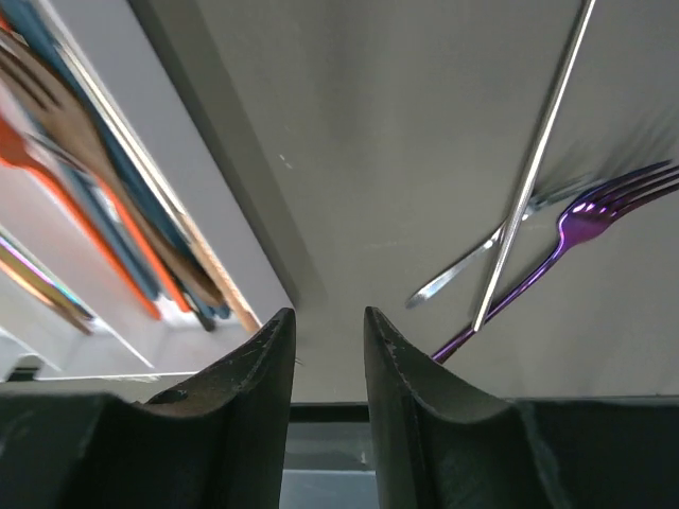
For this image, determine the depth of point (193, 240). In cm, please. I'd say 22.2 cm.
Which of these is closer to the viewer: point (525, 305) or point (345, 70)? That's point (345, 70).
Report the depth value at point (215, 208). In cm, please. The depth is 19.0 cm.
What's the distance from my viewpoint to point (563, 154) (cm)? Its depth is about 17.3 cm.
